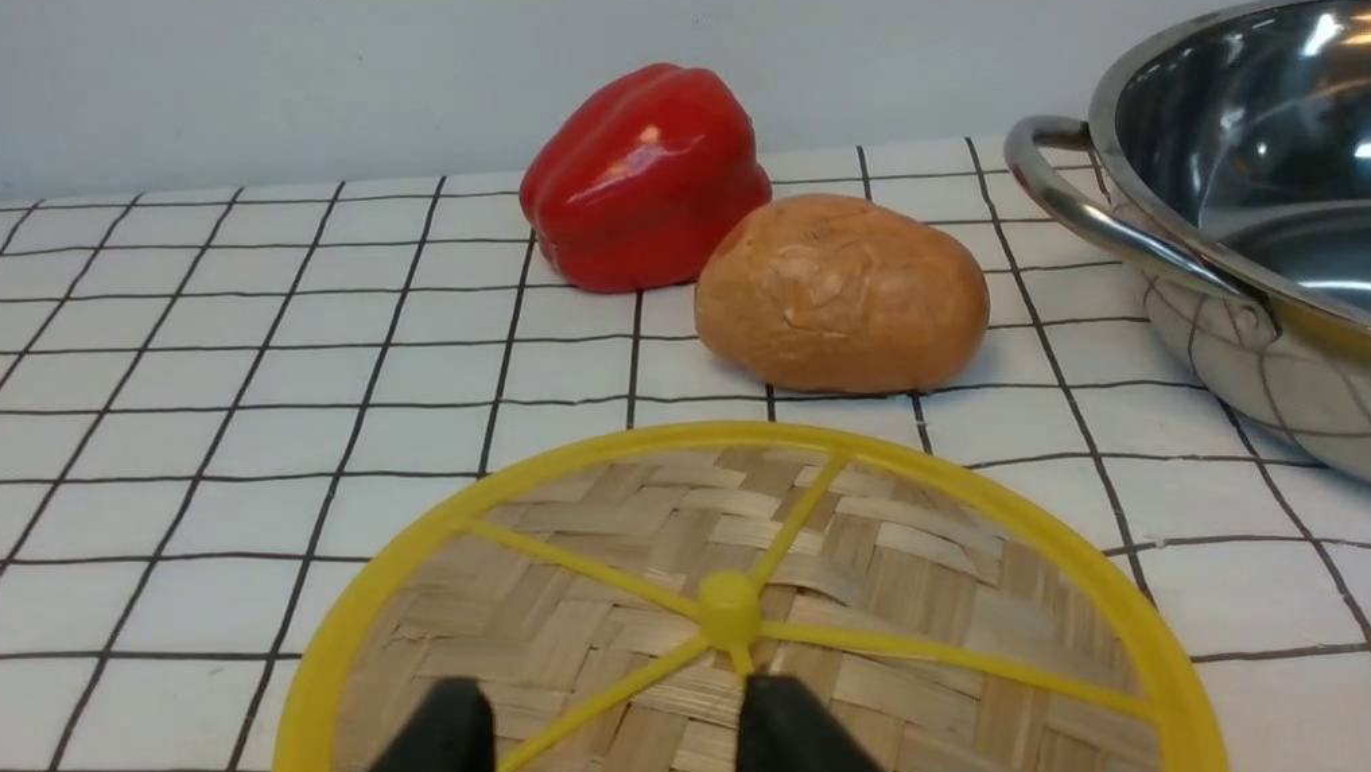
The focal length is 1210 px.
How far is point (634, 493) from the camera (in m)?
0.339
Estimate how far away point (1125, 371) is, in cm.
39.9
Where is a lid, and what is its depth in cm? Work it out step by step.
Position in the image: (682, 555)
Edges: (298, 675), (1195, 677)
Span in pixels = √((1195 - 298)² + (677 - 675)²) = 897 px
Physical span ≈ 21.4 cm
Depth = focal length · physical span / span in pixels = 1210 · 21.4 / 897 = 28.9 cm
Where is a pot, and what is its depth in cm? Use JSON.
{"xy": [1262, 127], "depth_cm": 45.1}
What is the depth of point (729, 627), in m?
0.268
